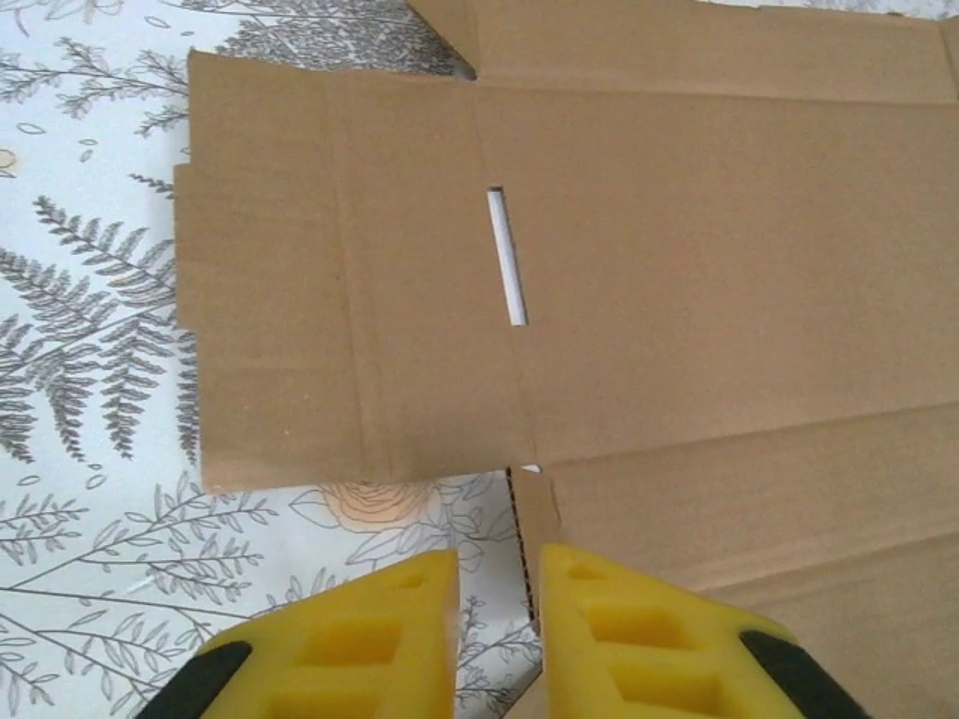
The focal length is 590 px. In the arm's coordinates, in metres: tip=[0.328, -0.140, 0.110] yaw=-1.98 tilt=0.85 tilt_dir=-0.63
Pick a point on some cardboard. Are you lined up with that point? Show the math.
Cardboard: pixel (727, 382)
Where the gripper would land if lowered vertically: (421, 580)
Gap right in the picture ≈ 0.118 m
Gap up in the picture ≈ 0.072 m
Picture right, in the arm's axes = (cos(yaw), sin(yaw)) = (cos(-1.98), sin(-1.98)) = (-0.398, -0.917)
Picture up, in the arm's axes = (-sin(yaw), cos(yaw)) = (0.917, -0.398)
Move = gap right × picture right + gap up × picture up = 0.118 × (-0.398, -0.917) + 0.072 × (0.917, -0.398) = (0.019, -0.137) m
Target = tip + move = (0.328, -0.140) + (0.019, -0.137) = (0.347, -0.277) m
Distance to move = √(0.019² + (-0.137)²) = 0.138 m
Lined up (within 0.02 m)? 0.138 ≥ 0.02, so no
